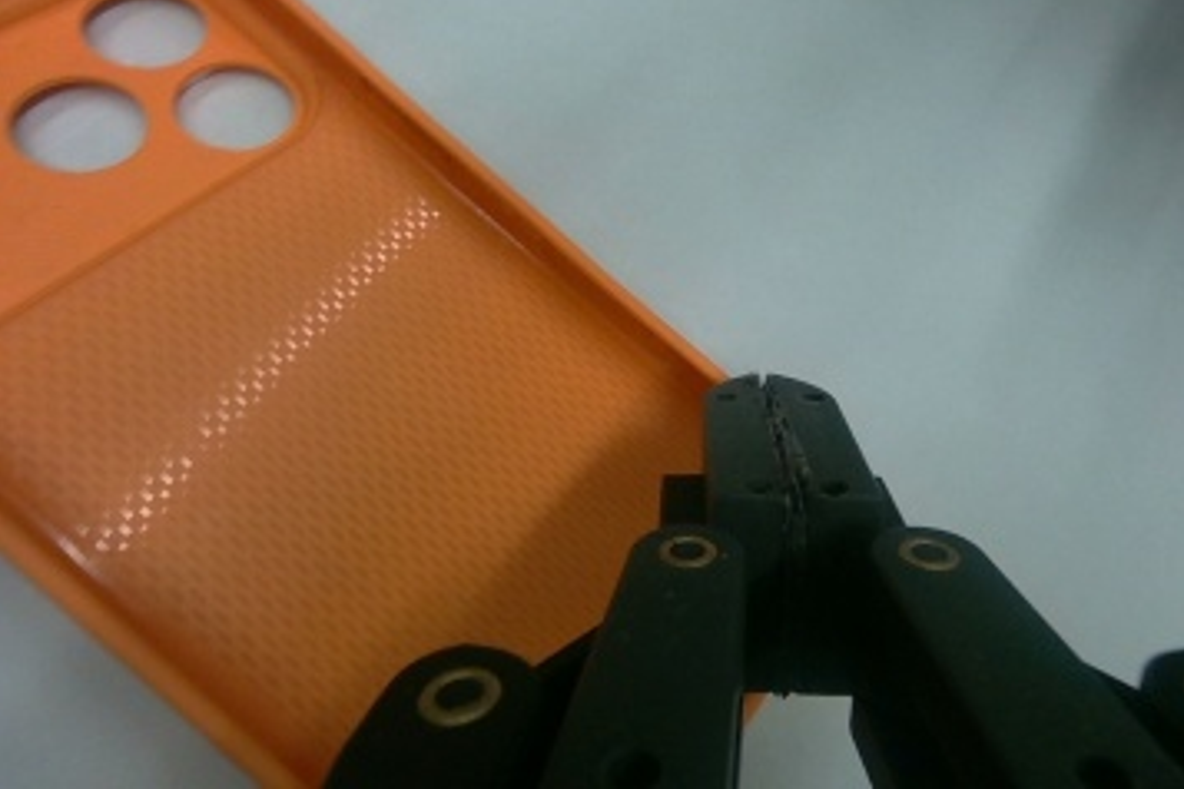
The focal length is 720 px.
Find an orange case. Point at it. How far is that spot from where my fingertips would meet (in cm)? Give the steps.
Where the fingertips would meet: at (765, 432), depth ≈ 11.2 cm
Orange case: at (349, 402), depth ≈ 8.7 cm
Ahead = object depth − fingertip depth = 8.7 − 11.2 = -2.5 cm
Right of the fingertips ≈ -5.3 cm
Down from the fingertips ≈ -0.5 cm
Distance = √(ahead² + right² + down²) = √((-2.5)² + (-5.3)² + (-0.5)²) = 5.9 cm
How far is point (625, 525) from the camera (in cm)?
9.3
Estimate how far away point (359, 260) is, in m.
0.093
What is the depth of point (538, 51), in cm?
13.3
